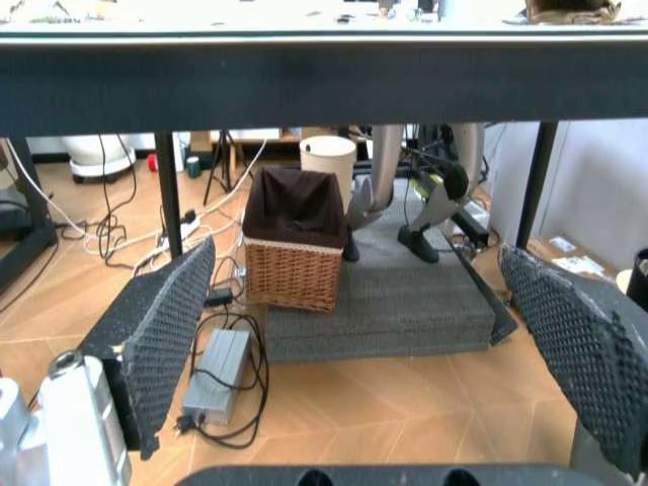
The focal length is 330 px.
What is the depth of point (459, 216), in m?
1.53
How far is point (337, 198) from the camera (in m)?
1.18
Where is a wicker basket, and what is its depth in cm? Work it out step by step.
Location: (296, 251)
Opposite edges: (246, 270), (338, 280)
Size in pixels = sqrt((338 - 246)^2 + (280 - 270)^2) = 93 px
Physical size: about 29.0 cm
Distance = focal length * physical size / size in pixels = 330 * 29.0 / 93 = 102.9 cm
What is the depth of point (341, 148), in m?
1.44
